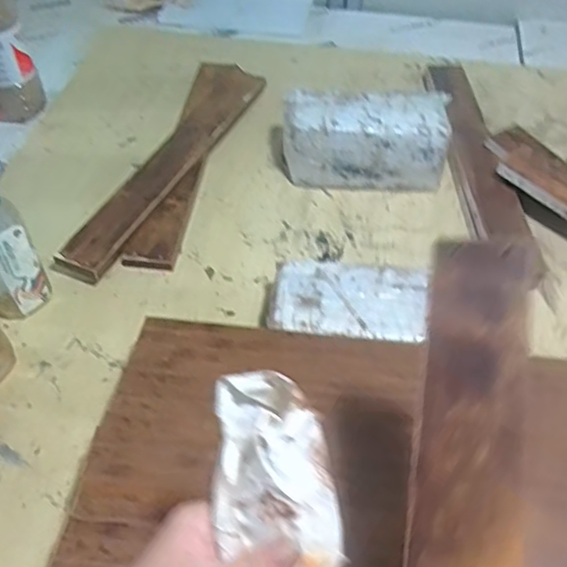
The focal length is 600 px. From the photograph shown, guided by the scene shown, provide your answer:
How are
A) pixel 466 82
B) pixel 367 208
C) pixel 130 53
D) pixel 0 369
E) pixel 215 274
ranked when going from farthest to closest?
pixel 130 53 > pixel 466 82 > pixel 367 208 > pixel 215 274 > pixel 0 369

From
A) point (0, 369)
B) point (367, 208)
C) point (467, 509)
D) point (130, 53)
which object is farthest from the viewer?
point (130, 53)

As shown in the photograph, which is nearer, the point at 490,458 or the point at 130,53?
the point at 490,458

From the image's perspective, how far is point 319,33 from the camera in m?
1.163

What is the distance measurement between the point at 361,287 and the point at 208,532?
1.183ft

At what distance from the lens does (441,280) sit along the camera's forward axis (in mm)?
377

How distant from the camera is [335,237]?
2.563 ft

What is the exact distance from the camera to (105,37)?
1.144m

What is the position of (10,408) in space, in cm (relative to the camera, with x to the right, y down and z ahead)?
(-27.6, 12.7, 60.8)

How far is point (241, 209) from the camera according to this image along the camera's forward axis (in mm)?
806

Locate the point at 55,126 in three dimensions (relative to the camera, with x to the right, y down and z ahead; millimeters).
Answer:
(-349, -240, 921)

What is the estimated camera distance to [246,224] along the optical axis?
78.6 cm

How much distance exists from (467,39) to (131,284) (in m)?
0.829

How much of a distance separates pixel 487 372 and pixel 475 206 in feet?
1.604

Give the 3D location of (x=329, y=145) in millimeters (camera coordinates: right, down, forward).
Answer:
(61, -180, 786)

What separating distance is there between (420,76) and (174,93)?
0.428 m

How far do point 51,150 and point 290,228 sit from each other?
371mm

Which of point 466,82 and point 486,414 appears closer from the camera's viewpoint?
point 486,414

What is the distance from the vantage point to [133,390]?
21.80 inches

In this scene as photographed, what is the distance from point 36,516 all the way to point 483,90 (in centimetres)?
89.6

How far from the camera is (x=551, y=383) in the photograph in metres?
0.545

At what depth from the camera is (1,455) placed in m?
0.575

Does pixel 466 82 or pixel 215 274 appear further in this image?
pixel 466 82
